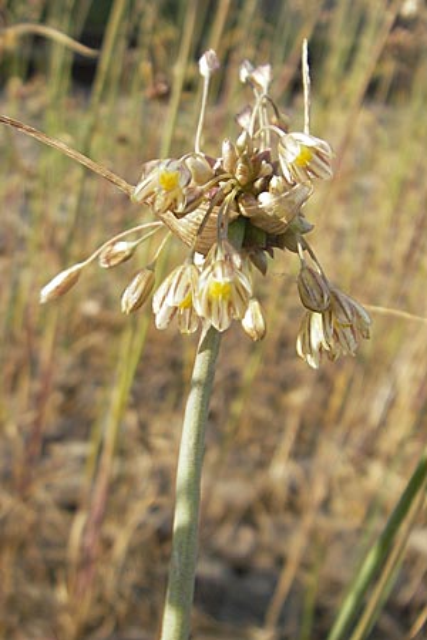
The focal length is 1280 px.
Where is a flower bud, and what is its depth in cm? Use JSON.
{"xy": [137, 290], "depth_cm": 17.4}
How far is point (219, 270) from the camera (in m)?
0.159
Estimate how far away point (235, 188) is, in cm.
16.5
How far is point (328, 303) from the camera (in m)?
0.166
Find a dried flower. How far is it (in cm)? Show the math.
Pixel: (235, 228)
Edges: (212, 51), (252, 339)
Size in the image = sqrt((252 - 212)**2 + (339 - 51)**2) = 291 px
Actual size ~ 3.8 cm
Distance = focal length * actual size / size in the image = 1280 * 3.8 / 291 = 16.7 cm
